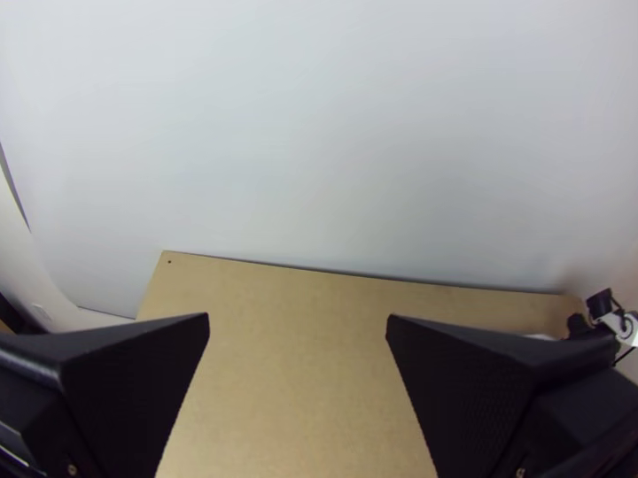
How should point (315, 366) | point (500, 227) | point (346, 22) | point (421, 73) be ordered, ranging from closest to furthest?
1. point (346, 22)
2. point (421, 73)
3. point (315, 366)
4. point (500, 227)

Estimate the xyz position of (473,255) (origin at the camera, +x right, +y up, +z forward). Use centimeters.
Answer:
(34.8, -3.6, 62.7)

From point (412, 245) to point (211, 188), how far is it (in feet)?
1.291

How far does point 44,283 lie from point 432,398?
1081mm

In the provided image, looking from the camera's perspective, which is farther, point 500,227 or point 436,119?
point 500,227

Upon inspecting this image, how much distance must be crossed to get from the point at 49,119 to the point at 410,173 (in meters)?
0.638

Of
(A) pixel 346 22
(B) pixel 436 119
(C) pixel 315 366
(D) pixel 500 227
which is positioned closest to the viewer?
(A) pixel 346 22

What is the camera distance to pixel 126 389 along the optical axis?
52mm

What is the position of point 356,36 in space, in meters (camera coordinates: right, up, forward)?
(0.052, 0.258, 0.327)

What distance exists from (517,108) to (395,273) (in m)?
0.424

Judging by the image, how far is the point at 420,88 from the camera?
0.376m

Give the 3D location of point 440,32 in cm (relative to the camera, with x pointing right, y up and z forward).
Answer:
(16.8, 27.5, 31.7)

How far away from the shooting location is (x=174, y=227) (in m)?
0.534

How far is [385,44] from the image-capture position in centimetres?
33.4

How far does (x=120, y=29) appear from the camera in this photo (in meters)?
0.279

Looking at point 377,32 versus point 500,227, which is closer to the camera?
point 377,32

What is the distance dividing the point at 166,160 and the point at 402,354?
0.464 m

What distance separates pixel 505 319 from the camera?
24.03 inches

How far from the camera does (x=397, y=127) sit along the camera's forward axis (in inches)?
16.55

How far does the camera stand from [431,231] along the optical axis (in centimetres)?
56.9

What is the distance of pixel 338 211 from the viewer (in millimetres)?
526
